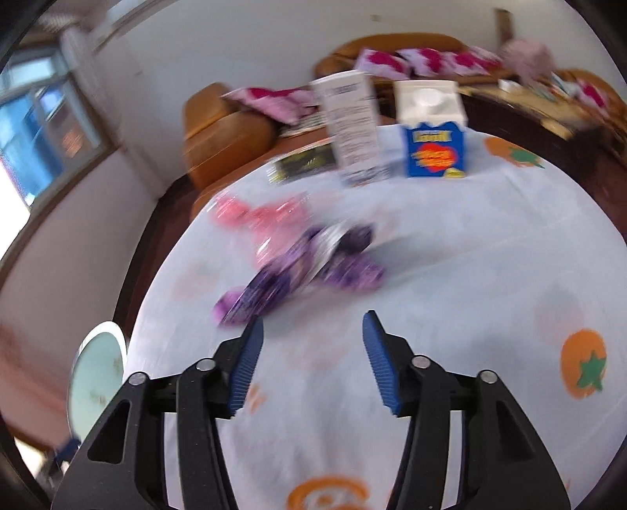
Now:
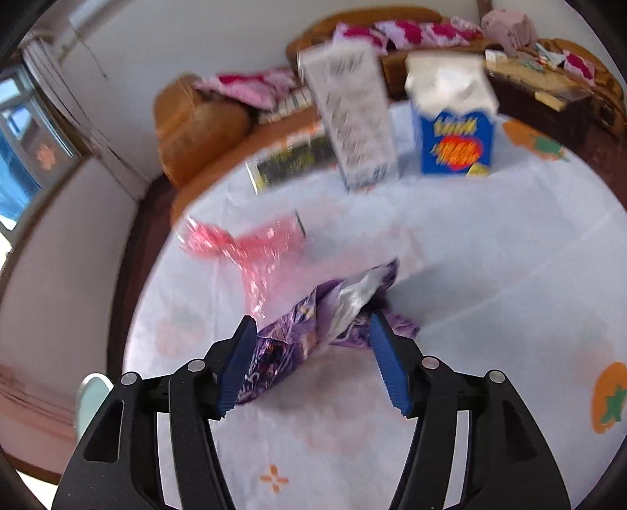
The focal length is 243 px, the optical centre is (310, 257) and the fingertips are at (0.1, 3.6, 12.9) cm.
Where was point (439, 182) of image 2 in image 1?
[420, 180]
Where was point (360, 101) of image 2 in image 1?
[355, 114]
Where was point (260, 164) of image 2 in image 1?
[277, 161]
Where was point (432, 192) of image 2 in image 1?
[413, 187]
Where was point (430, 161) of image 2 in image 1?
[412, 163]
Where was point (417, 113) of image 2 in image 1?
[402, 125]
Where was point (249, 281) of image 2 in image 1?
[259, 243]
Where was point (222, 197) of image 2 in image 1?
[243, 186]
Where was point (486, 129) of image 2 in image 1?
[458, 138]
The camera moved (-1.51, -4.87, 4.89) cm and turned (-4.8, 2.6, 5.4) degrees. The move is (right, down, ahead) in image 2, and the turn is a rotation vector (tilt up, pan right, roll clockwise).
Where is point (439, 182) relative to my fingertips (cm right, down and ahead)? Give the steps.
Match in image 1: (420, 180)
Lens distortion: too large to triangulate
Estimated depth: about 19.2 cm
Right of the camera: about 11.8 cm
Down from the camera: about -6.9 cm
From the fingertips = (right, down, depth) - fingertips = (11.8, -6.9, 19.2) - (0.1, 3.6, 12.9) = (11.7, -10.5, 6.3) cm
Would the fingertips close on that exact spot? no
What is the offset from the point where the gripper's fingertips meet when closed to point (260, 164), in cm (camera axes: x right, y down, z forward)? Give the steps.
Match in image 1: (277, 161)
Lens distortion: small
Without the rotation = (277, 161) rotated by (4.8, -2.6, -5.4) degrees = (254, 140)
Shift in y = 140 - 164 = -24 px
Pixels from centre = 140 - 257 = -117 px
Depth = (focal length * move down - pixels from centre * move ahead) / shift = (243 * (-4.87) - (-117) * 4.89) / (-24) = (-1183.41 - (-572.13)) / (-24) = -611.28 / (-24) = 25.5 cm
Right of the camera: about -5.5 cm
Down from the camera: about -10.4 cm
From the fingertips = (right, down, depth) - fingertips = (-5.5, -10.4, 25.5) - (0.1, 3.6, 12.9) = (-5.6, -14.0, 12.6) cm
Would the fingertips close on that exact spot? no
